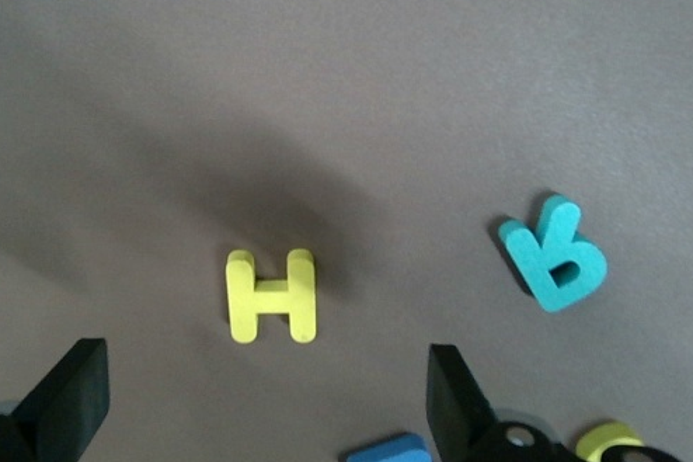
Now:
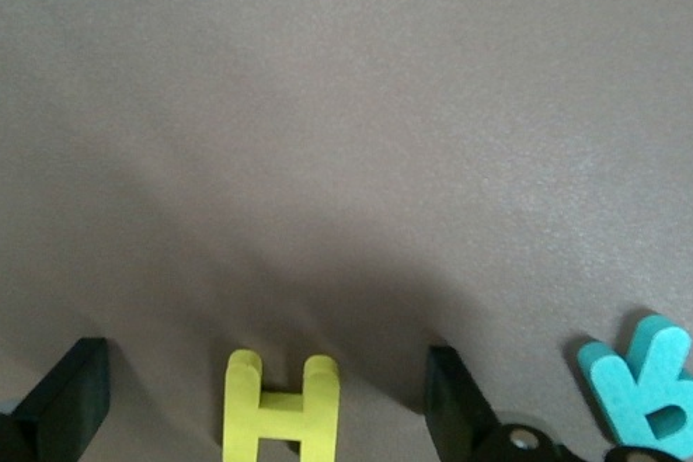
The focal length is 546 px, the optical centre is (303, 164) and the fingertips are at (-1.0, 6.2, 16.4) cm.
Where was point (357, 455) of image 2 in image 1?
[334, 320]
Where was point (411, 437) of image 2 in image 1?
[377, 304]
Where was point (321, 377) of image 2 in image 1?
[300, 265]
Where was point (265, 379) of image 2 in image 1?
[257, 269]
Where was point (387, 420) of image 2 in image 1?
[356, 292]
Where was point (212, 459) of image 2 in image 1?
[223, 331]
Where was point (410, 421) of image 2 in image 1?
[374, 291]
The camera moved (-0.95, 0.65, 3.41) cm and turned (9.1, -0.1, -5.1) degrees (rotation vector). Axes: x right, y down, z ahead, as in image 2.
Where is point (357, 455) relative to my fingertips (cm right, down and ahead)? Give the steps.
In image 1: (334, 320)
Lens distortion: small
Corrected for the turn = (334, 320) rotated by (-9.1, 0.1, 5.1) degrees = (318, 421)
Shift in x = 318 - 357 = -39 px
Pixels from centre = 318 - 303 = 15 px
Depth = (focal length × move right - pixels from centre × move ahead) / shift = (546 × (-0.95) - 15 × 3.41) / (-39) = (-518.7 - 51.15) / (-39) = -569.85 / (-39) = 14.6 cm
Right of the camera = (x - centre x) × depth / focal length = (357 - 303) × 14.6 / 546 = 1.4 cm
Down from the camera = (y - centre y) × depth / focal length = (455 - 164) × 14.6 / 546 = 7.8 cm
Offset = (right, down, depth) - fingertips = (1.4, 7.8, 14.6) - (-1.0, 6.2, 16.4) = (2.4, 1.6, -1.8) cm
Would the fingertips close on that exact spot? maybe
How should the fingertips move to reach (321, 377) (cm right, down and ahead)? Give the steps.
In image 1: (300, 265)
Lens distortion: small
Corrected for the turn = (300, 265) rotated by (-9.1, 0.1, 5.1) degrees = (288, 357)
Shift in x = 288 - 321 = -33 px
Pixels from centre = 288 - 303 = -15 px
Depth = (focal length × move right - pixels from centre × move ahead) / shift = (546 × (-0.95) - (-15) × 3.41) / (-33) = (-518.7 - (-51.15)) / (-33) = -467.55 / (-33) = 14.2 cm
Right of the camera = (x - centre x) × depth / focal length = (321 - 303) × 14.2 / 546 = 0.5 cm
Down from the camera = (y - centre y) × depth / focal length = (377 - 164) × 14.2 / 546 = 5.5 cm
Offset = (right, down, depth) - fingertips = (0.5, 5.5, 14.2) - (-1.0, 6.2, 16.4) = (1.5, -0.7, -2.2) cm
Would the fingertips close on that exact spot? yes
